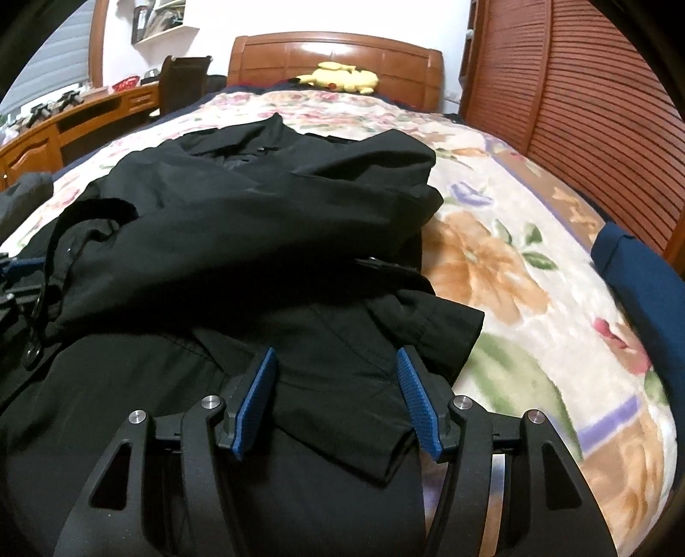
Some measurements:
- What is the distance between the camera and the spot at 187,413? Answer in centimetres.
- 7 cm.
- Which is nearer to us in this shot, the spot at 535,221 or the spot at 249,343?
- The spot at 249,343.
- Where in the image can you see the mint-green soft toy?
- No mint-green soft toy in this image.
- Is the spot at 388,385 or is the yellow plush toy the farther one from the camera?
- The yellow plush toy.
